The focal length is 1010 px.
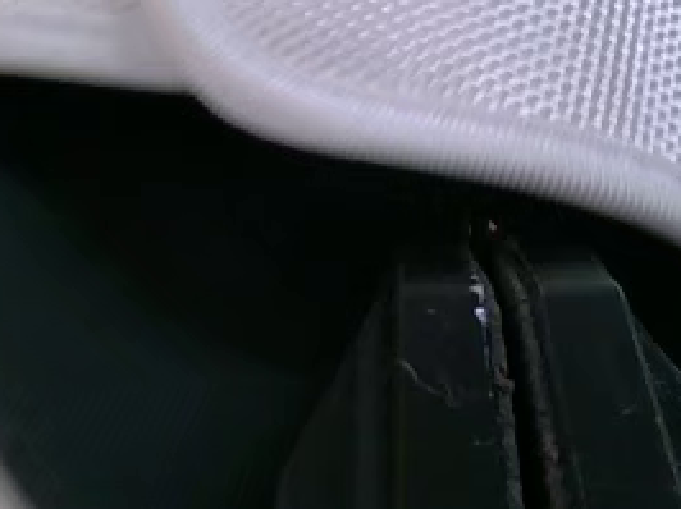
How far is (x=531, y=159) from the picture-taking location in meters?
0.08

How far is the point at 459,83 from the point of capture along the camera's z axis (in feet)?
0.27

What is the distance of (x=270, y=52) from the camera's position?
0.09m

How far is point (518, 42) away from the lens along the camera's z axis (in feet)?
0.28

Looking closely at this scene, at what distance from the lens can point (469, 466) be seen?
0.06m

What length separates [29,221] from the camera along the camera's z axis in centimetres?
11.0

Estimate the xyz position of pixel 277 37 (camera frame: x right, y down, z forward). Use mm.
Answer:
(-5, -19, 87)

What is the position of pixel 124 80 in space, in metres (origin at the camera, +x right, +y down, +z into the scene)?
(-0.021, -0.017, 0.097)

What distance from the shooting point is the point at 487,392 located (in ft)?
0.21

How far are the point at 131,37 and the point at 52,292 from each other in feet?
0.09

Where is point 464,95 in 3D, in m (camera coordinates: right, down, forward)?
(0.010, -0.013, 0.082)

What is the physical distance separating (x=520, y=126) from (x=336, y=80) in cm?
1.6

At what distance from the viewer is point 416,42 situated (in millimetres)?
86

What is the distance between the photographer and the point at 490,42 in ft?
0.28
